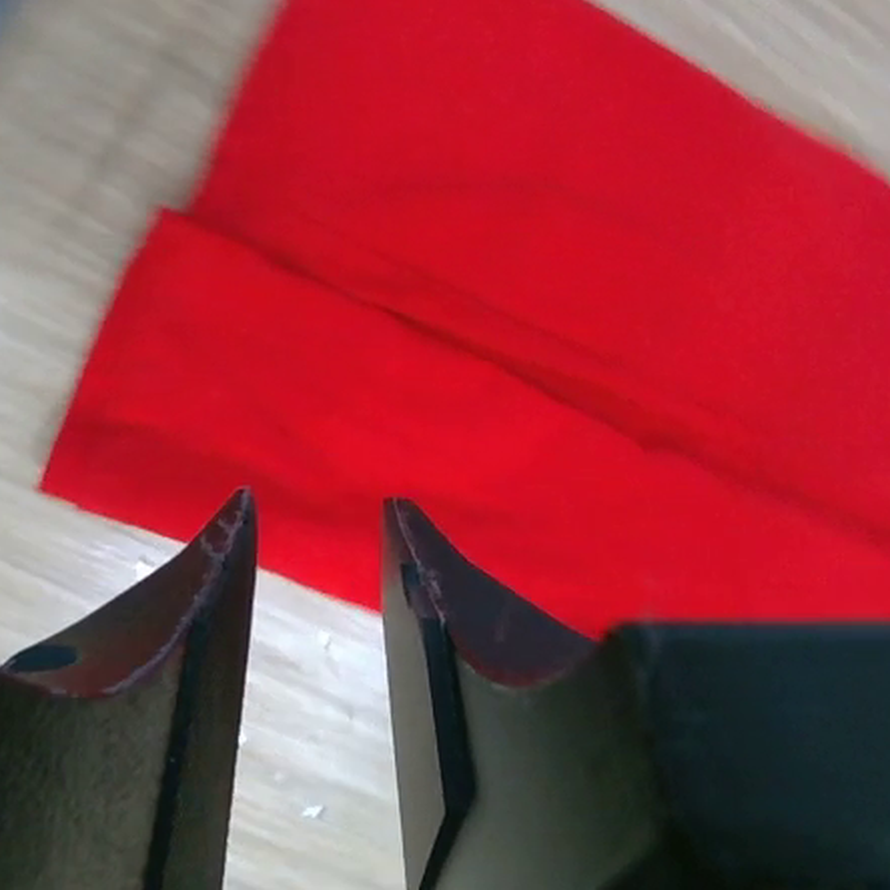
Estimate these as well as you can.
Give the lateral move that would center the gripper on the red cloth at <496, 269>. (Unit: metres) right 0.062
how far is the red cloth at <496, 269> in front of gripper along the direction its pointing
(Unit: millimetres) 144
